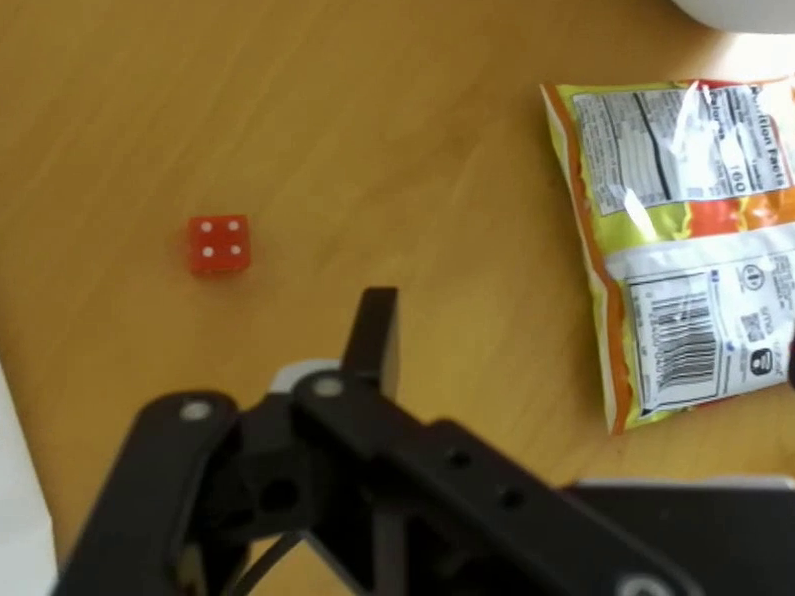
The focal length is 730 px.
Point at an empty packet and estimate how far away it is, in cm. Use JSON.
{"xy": [681, 246], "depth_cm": 25.5}
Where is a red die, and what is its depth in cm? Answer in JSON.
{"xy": [218, 244], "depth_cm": 20.4}
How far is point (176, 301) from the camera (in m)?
0.211
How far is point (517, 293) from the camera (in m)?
0.252
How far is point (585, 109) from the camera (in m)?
0.253
